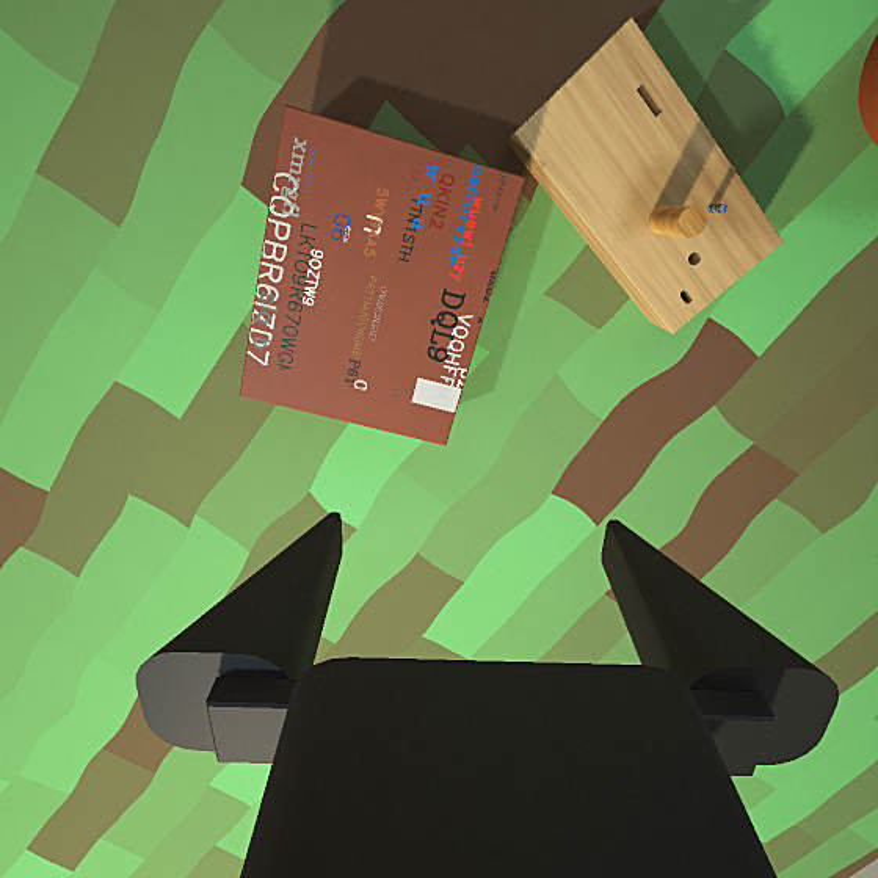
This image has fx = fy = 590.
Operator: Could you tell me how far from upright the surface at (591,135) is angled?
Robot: 90 deg
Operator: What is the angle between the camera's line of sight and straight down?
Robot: 22 deg
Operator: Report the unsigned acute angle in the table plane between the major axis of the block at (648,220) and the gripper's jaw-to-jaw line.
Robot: 45 deg
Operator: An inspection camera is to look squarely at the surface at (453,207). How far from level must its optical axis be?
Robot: 90 deg
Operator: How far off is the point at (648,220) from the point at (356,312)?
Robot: 7 inches
